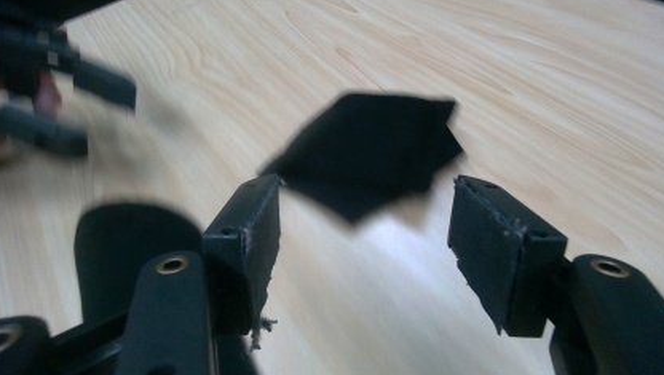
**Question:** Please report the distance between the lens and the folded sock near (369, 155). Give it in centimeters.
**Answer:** ~22.1 centimetres.

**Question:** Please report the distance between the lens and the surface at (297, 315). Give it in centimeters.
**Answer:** ~18.8 centimetres.

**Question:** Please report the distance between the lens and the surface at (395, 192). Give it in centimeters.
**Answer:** ~21.5 centimetres.

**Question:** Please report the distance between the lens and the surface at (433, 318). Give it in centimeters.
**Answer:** ~18.0 centimetres.

